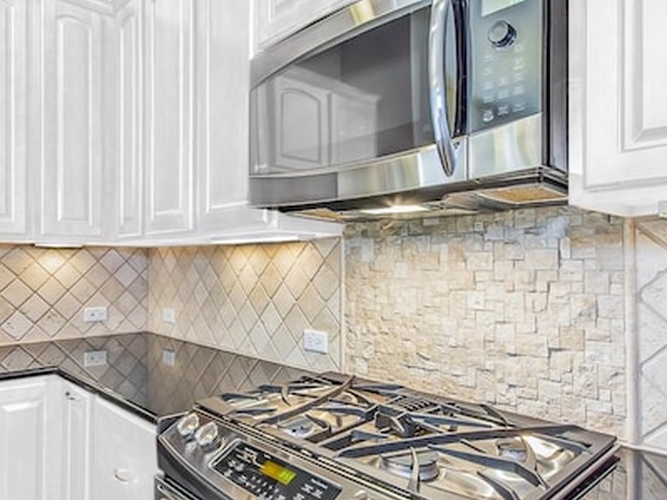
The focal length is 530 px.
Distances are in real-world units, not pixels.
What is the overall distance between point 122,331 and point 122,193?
820mm

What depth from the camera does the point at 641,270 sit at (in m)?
1.14

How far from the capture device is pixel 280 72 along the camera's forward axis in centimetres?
136

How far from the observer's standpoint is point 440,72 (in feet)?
3.21

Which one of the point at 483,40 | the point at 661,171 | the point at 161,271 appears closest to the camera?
the point at 661,171

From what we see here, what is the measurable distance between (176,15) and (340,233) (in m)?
0.97

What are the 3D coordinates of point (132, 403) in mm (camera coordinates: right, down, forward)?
(-576, 440, 1462)

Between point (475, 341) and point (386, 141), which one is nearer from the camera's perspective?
point (386, 141)

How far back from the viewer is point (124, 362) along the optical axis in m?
2.01

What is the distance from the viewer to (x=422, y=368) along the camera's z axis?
147cm

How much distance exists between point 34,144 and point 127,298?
906 mm

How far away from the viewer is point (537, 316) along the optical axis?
4.13ft

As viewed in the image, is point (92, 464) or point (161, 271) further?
point (161, 271)

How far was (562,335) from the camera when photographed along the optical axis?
1217 mm

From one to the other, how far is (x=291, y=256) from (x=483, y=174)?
1.03 metres

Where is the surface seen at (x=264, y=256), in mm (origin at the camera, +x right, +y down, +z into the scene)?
(-263, 27, 2001)

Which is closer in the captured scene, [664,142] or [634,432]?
[664,142]

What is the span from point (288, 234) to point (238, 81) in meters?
0.47

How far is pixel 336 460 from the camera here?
0.97m

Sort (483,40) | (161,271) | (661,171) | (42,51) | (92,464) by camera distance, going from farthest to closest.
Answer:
1. (161,271)
2. (42,51)
3. (92,464)
4. (483,40)
5. (661,171)

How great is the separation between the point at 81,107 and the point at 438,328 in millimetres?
1751

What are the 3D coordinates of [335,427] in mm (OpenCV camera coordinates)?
(1, 390, 1157)

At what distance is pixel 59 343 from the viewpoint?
2317 millimetres
